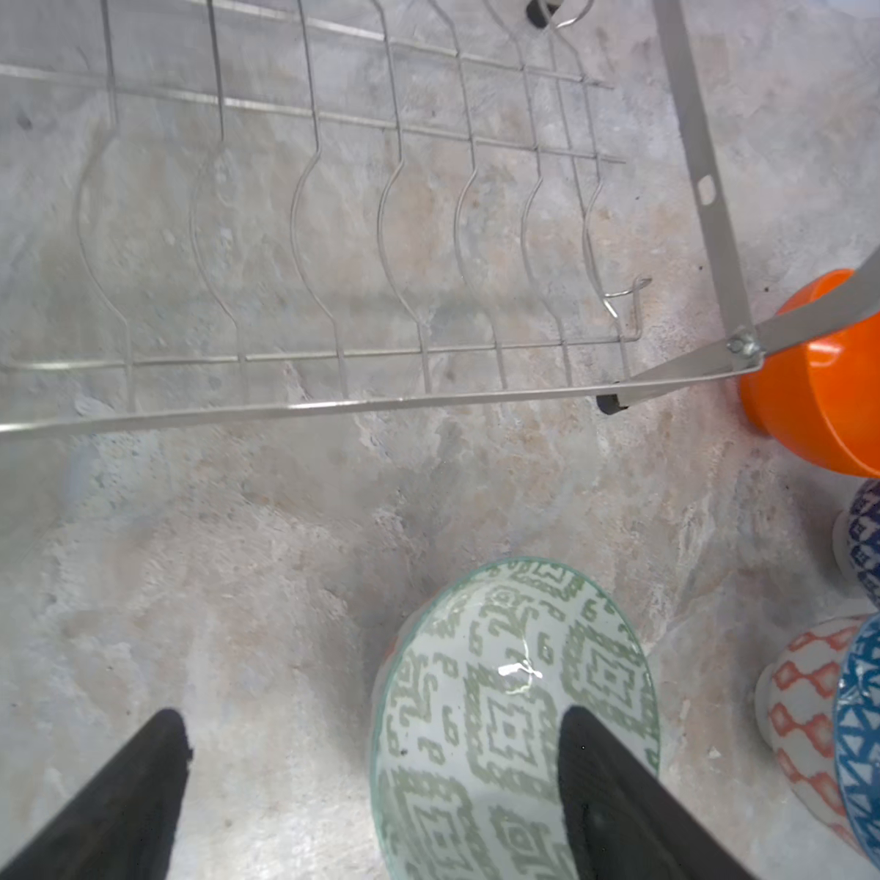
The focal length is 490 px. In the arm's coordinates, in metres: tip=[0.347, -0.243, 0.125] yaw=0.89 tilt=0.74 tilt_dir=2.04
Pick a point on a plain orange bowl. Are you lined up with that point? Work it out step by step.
Plain orange bowl: pixel (847, 388)
Going straight down, the gripper lands at: (277, 637)
Gap right in the image ≈ 0.342 m
Gap up in the image ≈ 0.123 m
Image right, in the arm's axes = (cos(yaw), sin(yaw)) = (cos(0.89), sin(0.89)) = (0.629, 0.777)
Image up, in the arm's axes = (-sin(yaw), cos(yaw)) = (-0.777, 0.629)
Move = gap right · image right + gap up · image up = 0.342 · (0.629, 0.777) + 0.123 · (-0.777, 0.629) = (0.120, 0.343) m
Target = tip + move = (0.347, -0.243) + (0.120, 0.343) = (0.467, 0.100) m
Length of the move = √(0.120² + 0.343²) = 0.363 m
Lined up (within 0.02 m)? 0.363 ≥ 0.02, so no
